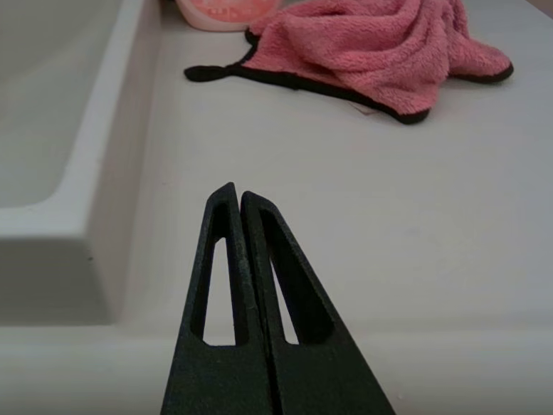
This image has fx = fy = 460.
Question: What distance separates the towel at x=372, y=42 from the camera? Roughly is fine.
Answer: 12 in from the camera.

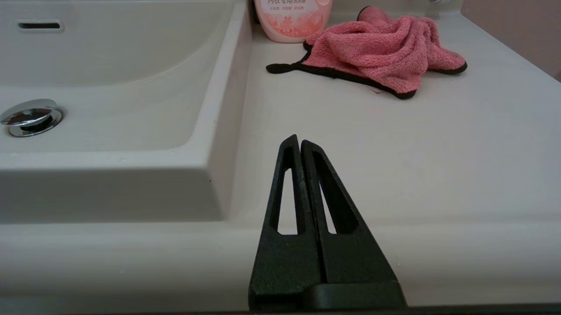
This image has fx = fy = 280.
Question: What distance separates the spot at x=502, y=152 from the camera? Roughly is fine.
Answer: 10 in from the camera.

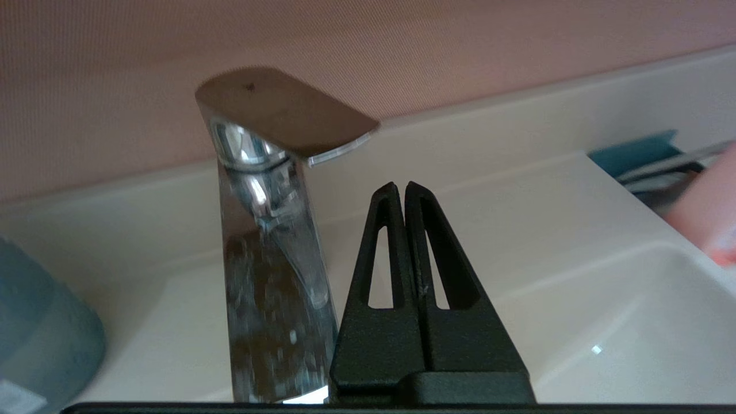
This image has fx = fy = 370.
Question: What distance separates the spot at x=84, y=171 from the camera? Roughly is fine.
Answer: 10 in from the camera.

